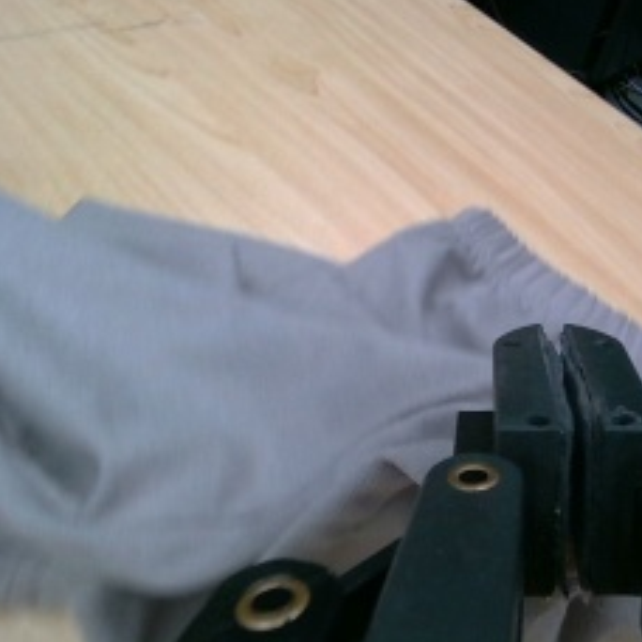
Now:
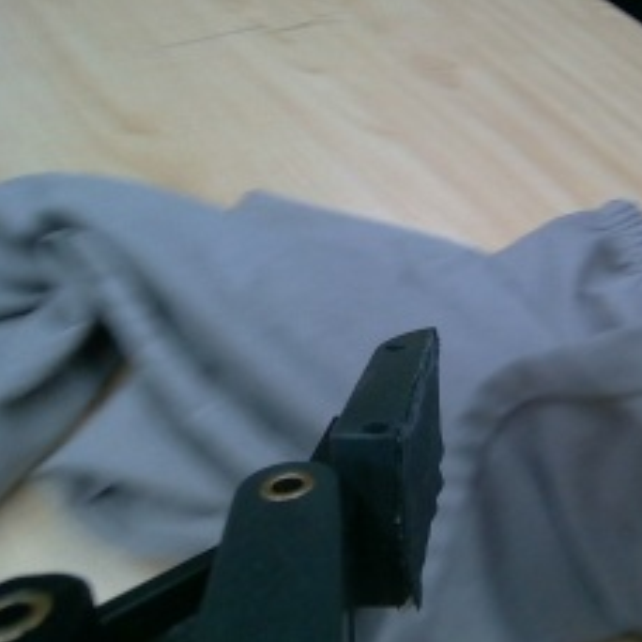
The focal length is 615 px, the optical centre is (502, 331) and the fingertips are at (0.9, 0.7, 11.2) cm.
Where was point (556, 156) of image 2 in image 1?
[415, 164]
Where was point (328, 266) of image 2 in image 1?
[159, 279]
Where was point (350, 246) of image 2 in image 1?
[188, 258]
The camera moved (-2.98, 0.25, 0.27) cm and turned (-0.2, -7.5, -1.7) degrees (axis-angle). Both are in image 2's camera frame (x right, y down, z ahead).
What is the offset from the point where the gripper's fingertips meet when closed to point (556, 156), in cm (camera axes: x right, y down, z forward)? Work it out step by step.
Match in image 1: (415, 164)
Lens distortion: small
With the camera's turn undone = (415, 164) rotated by (0.2, 7.5, 1.7) degrees = (501, 162)
Shift in x = 501 - 556 = -55 px
Pixels from centre = 501 - 502 = -1 px
Depth = (focal length × move right - pixels from centre × move ahead) / shift = (615 × (-2.98) - (-1) × 0.27) / (-55) = (-1832.7 - (-0.27)) / (-55) = -1832.43 / (-55) = 33.3 cm
Right of the camera = (x - centre x) × depth / focal length = (556 - 502) × 33.3 / 615 = 2.9 cm
Down from the camera = (y - centre y) × depth / focal length = (156 - 331) × 33.3 / 615 = -9.5 cm
From the fingertips = (right, down, depth) - fingertips = (2.9, -9.5, 33.3) - (0.9, 0.7, 11.2) = (2.0, -10.2, 22.1) cm
If I closed now, would that point be between the fingertips? no
